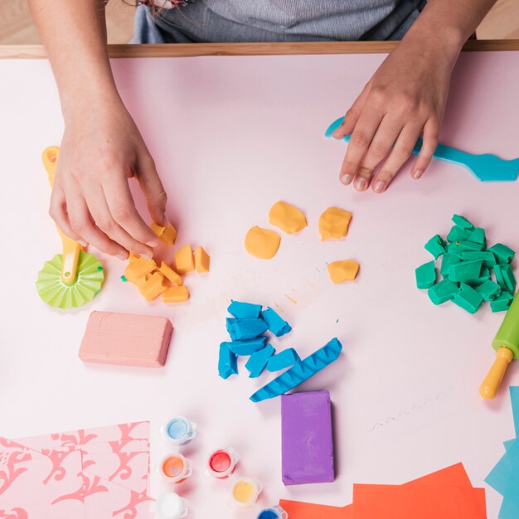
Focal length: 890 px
The distance from the camera to the purple clay block @ (307, 438) is 0.840 m.
Going straight from the yellow plastic tool @ (68, 242) to the purple clay block @ (307, 438) covers 0.340 m.
The camera sees pixel (123, 157) at a depth of 0.925 m.
From the lens, the pink clay block @ (126, 339) is about 0.898 m away.
Pixel (215, 141) is farther from the camera than pixel (113, 406) by 0.160 m.
From the lens, the yellow plastic tool @ (68, 242) is about 0.966 m away.
